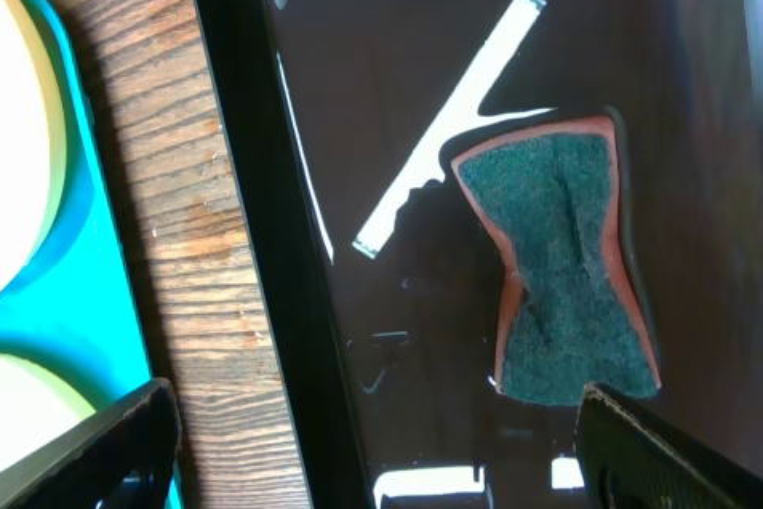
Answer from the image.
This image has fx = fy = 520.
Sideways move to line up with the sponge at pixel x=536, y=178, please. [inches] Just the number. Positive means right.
2.0
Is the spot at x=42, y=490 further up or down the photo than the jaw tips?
down
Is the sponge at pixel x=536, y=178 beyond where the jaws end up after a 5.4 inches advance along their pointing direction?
no
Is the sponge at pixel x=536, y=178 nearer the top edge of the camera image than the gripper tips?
yes
